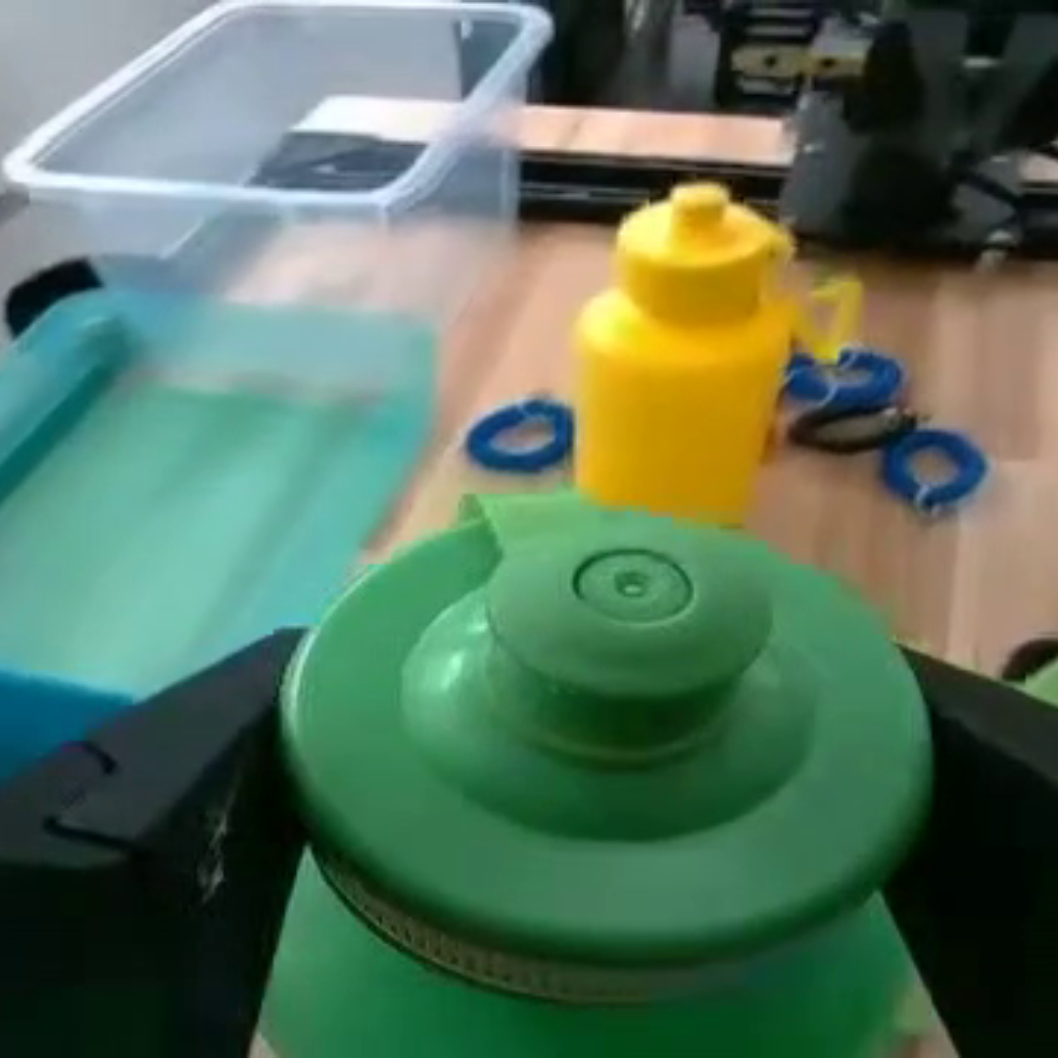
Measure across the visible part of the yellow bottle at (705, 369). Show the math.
Real size ≈ 9.3 cm
Edge pixels: (590, 304), (774, 408)
Size in the image = sqrt((774 - 590)^2 + (408 - 304)^2) = 211 px
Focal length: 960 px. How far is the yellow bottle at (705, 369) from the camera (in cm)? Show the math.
Depth = focal length * real size / size in the image = 960 * 9.3 / 211 = 42.3 cm
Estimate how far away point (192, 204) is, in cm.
52.2
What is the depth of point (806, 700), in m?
0.084
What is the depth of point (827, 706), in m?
0.085
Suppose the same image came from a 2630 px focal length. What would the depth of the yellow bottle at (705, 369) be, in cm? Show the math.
Depth = focal length * real size / size in the image = 2630 * 9.3 / 211 = 115.9 cm
